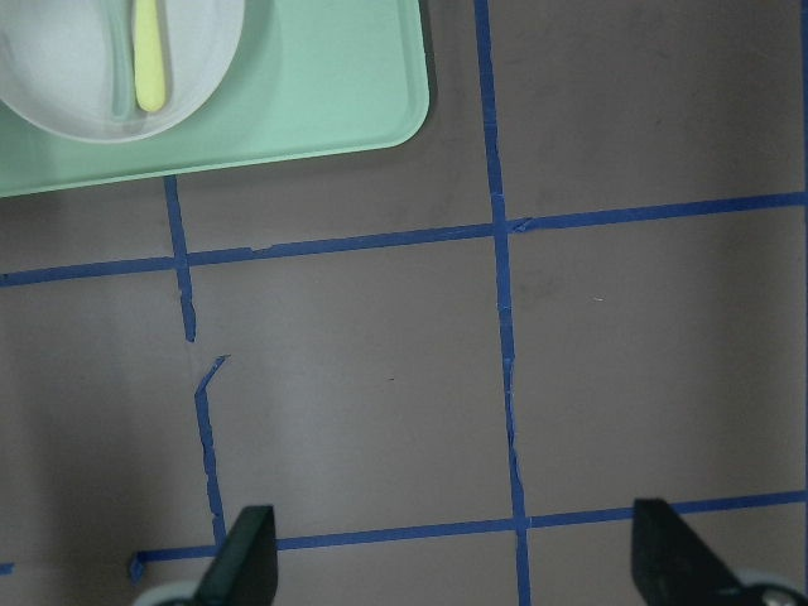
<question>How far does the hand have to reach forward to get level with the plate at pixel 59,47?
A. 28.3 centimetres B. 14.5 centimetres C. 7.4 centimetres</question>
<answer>A.</answer>
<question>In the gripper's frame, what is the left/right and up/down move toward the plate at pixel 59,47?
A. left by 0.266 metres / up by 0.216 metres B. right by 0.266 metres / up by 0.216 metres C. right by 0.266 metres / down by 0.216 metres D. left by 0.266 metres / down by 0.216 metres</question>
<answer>A.</answer>
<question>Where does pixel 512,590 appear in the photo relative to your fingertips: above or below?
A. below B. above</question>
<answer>A.</answer>
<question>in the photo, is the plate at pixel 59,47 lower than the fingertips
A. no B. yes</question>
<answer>A.</answer>
